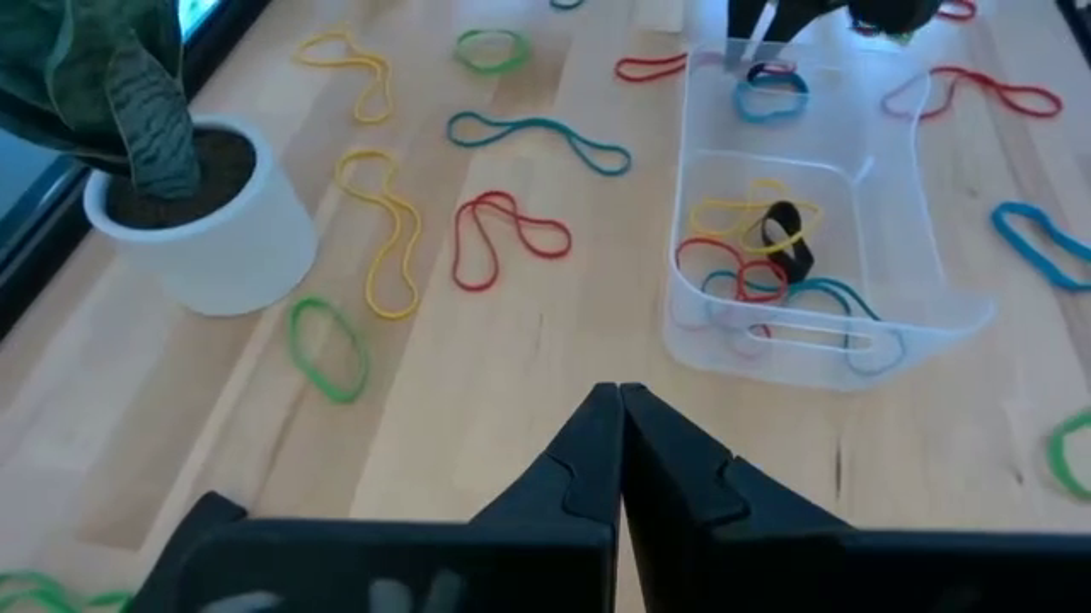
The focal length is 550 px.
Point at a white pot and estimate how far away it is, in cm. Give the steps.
Location: (229, 261)
Edges: (134, 265), (287, 179)
Size in the image = sqrt((287 - 134)**2 + (265 - 179)**2) = 176 px
Physical size ~ 9.0 cm
Depth = focal length * physical size / size in the image = 550 * 9.0 / 176 = 28.1 cm
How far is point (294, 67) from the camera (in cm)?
45.8
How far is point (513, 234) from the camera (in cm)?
36.0
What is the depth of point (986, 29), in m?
0.472
